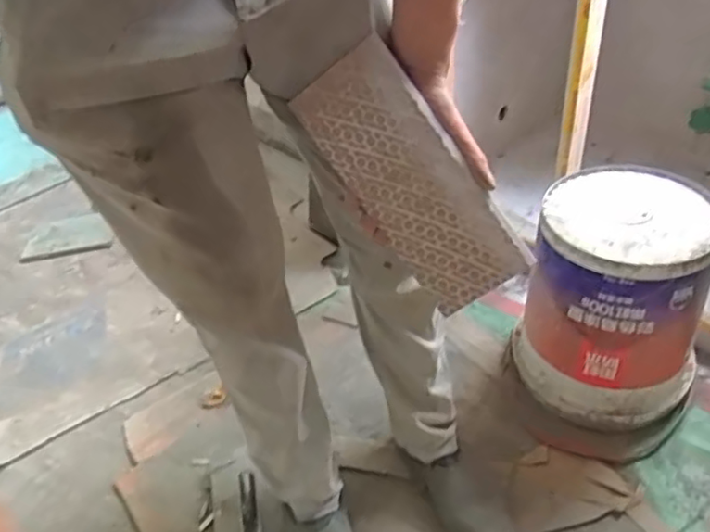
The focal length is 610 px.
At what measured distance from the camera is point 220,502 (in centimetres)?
103.1

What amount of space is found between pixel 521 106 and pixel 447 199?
3.594 feet

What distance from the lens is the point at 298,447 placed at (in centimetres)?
88.8

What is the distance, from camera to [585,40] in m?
1.08

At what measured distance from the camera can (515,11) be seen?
5.112ft

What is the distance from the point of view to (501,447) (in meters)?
1.08

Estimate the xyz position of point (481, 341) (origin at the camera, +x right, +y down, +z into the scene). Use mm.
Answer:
(268, 160, 1291)

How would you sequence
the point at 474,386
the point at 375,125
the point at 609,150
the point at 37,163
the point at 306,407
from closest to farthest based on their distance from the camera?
the point at 375,125 → the point at 306,407 → the point at 474,386 → the point at 609,150 → the point at 37,163

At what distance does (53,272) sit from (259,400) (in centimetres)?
109.1

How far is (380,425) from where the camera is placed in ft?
3.70

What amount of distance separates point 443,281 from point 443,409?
33.0 centimetres

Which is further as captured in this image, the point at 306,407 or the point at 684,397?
the point at 684,397

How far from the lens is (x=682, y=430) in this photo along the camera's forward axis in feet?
3.56

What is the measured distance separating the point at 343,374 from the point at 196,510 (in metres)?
0.39

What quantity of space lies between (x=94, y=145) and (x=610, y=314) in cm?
76.2

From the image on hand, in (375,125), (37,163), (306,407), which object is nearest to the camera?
(375,125)

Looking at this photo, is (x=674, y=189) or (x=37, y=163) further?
(x=37, y=163)

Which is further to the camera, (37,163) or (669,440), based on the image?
(37,163)

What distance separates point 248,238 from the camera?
2.228 feet

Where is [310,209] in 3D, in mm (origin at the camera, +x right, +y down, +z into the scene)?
(-119, -151, 1643)

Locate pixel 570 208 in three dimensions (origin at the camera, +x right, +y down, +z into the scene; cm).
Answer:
(35.5, -9.5, 100.3)

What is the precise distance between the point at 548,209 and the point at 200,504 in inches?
30.23

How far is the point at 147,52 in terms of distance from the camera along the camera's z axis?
560 mm
